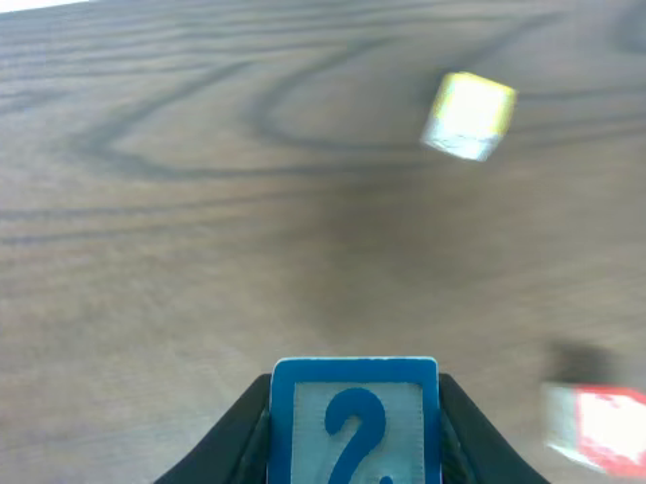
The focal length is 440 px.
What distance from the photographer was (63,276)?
22.7 cm

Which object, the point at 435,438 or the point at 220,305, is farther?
the point at 220,305

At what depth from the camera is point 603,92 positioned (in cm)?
25.5

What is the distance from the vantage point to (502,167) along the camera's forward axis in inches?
9.51

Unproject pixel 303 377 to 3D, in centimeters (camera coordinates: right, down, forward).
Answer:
(-0.3, 2.4, 7.7)

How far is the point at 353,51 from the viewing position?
0.865 feet

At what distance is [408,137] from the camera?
24.7 cm

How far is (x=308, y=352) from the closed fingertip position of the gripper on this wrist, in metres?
0.122

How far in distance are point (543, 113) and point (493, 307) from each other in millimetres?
122

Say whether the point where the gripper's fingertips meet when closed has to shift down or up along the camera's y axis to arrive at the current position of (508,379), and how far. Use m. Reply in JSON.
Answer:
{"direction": "down", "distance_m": 0.034}

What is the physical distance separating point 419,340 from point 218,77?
0.187 metres

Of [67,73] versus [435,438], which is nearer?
[435,438]

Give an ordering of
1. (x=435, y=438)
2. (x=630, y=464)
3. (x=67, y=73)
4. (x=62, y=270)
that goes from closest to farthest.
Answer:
(x=435, y=438) → (x=630, y=464) → (x=62, y=270) → (x=67, y=73)

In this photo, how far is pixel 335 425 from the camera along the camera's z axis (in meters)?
0.074

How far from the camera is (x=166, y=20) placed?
271mm

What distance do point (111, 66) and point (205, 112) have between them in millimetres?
64

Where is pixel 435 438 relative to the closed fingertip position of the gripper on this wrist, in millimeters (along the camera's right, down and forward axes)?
(14, 0, -21)

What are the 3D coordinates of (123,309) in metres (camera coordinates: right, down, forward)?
(-0.098, 0.034, 0.222)

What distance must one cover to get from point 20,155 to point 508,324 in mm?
275

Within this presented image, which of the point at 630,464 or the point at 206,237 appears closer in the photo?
the point at 630,464

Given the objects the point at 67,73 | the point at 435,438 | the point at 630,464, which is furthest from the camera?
the point at 67,73

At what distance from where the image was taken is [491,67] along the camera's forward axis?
0.854 feet

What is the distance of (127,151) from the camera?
0.246 metres

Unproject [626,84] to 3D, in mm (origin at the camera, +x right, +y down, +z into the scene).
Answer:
(188, -98, 257)

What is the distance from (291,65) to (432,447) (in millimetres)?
238

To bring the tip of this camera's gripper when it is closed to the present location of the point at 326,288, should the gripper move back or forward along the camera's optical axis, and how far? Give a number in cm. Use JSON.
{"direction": "forward", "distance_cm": 12.9}

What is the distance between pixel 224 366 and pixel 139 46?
0.637 feet
